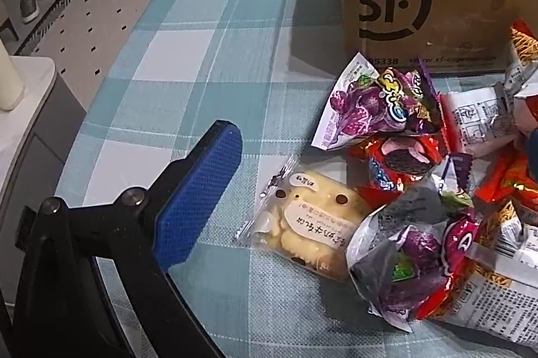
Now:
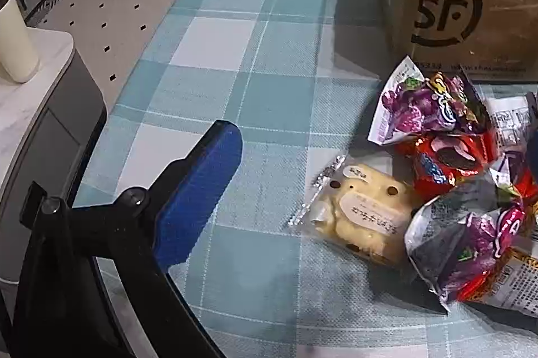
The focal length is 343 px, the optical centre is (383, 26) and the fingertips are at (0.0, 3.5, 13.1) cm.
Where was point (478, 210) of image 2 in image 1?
[423, 221]
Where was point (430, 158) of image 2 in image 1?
[378, 162]
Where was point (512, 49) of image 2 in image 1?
[475, 36]
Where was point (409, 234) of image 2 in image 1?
[351, 248]
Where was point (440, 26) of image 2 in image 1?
[388, 18]
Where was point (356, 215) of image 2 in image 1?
[302, 227]
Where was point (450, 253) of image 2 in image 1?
[384, 272]
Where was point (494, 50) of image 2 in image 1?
[454, 39]
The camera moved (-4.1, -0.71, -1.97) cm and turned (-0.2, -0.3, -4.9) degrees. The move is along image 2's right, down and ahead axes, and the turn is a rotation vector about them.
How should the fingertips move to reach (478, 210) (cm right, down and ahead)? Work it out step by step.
Same point in image 1: (423, 221)
Lens distortion: too large to triangulate
Depth by eye ≈ 16.7 cm
Right of the camera ≈ 5.3 cm
Down from the camera ≈ 10.3 cm
Offset = (right, down, depth) - fingertips = (5.3, 10.3, 16.7) - (0.0, 3.5, 13.1) = (5.3, 6.8, 3.6) cm
Between the fingers? no
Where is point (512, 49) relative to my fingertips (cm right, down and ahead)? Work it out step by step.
Same point in image 1: (475, 36)
Lens distortion: too large to triangulate
Depth by eye ≈ 29.9 cm
Right of the camera ≈ 11.8 cm
Down from the camera ≈ 2.1 cm
Offset = (right, down, depth) - fingertips = (11.8, 2.1, 29.9) - (0.0, 3.5, 13.1) = (11.8, -1.4, 16.8) cm
Between the fingers? no
